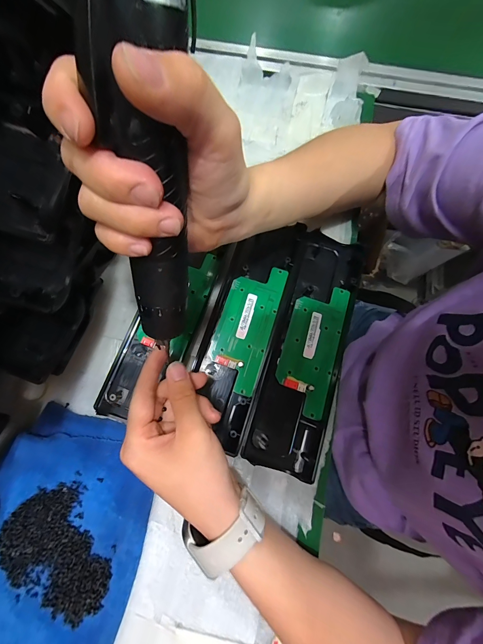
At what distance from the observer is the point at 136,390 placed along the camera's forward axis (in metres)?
0.220

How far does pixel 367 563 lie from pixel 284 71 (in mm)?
1205

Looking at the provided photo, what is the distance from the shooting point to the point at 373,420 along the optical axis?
1.086ft

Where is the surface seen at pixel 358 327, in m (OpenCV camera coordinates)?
(0.197, 0.008, 0.512)

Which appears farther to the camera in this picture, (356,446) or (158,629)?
(356,446)

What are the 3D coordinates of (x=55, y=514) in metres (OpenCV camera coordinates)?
(-0.170, 0.175, 0.255)

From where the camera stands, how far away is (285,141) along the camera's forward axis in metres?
0.355

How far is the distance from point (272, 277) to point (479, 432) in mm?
210

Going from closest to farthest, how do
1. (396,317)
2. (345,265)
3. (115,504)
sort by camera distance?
(115,504)
(345,265)
(396,317)

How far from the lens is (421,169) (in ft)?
0.837

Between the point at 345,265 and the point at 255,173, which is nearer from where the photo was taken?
the point at 255,173

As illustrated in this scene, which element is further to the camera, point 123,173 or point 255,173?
point 255,173

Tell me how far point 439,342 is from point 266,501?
0.211 m

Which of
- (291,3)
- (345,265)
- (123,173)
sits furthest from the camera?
(291,3)

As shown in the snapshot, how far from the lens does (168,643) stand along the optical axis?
0.807 ft

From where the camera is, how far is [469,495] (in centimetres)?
22.4

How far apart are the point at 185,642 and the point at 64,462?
18.3 cm

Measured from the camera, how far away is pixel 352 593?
0.830 ft

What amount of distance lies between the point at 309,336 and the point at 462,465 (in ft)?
0.500

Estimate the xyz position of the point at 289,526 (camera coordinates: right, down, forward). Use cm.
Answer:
(4.3, 19.1, 27.9)

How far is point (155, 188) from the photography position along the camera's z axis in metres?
0.120

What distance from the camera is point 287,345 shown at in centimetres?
30.0

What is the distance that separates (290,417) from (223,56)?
0.476 meters
